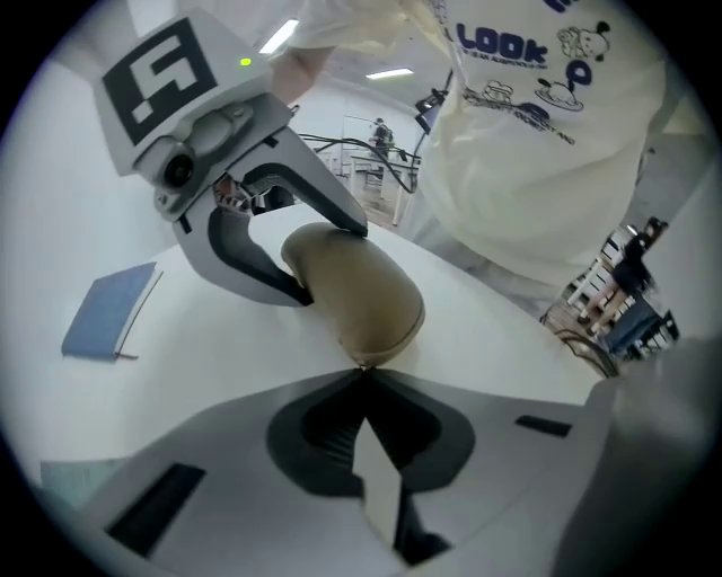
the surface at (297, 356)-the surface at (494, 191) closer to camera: surface at (297, 356)
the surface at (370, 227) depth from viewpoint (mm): 312
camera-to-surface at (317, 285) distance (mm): 112
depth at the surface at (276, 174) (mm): 88
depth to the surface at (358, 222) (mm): 115
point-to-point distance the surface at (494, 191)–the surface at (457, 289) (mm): 136
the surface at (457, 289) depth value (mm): 205
